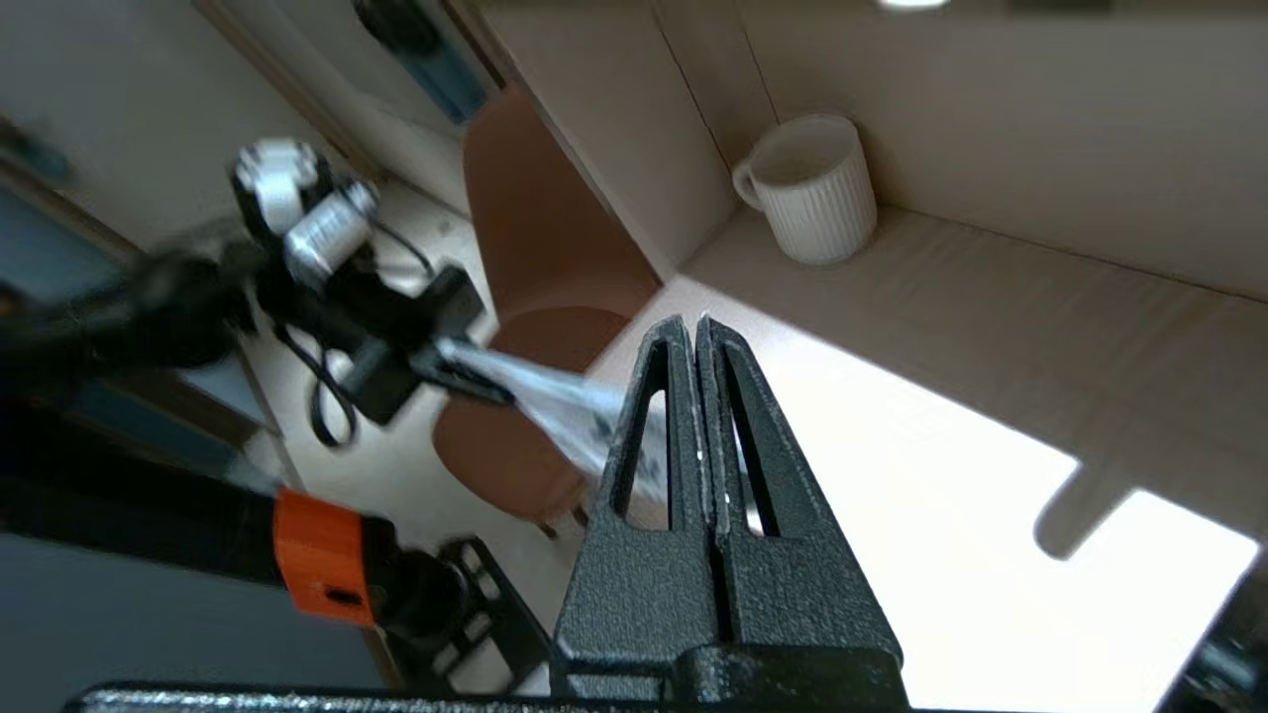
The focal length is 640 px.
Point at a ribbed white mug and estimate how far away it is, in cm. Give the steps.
Location: (825, 231)
Edges: (785, 123), (826, 262)
Span in pixels = sqrt((826 - 785)^2 + (262 - 123)^2) = 145 px
True span ≈ 12.6 cm
Depth = focal length * true span / span in pixels = 640 * 12.6 / 145 = 55.6 cm
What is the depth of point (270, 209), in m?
0.376
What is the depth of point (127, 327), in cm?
39.0
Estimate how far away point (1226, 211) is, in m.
0.376
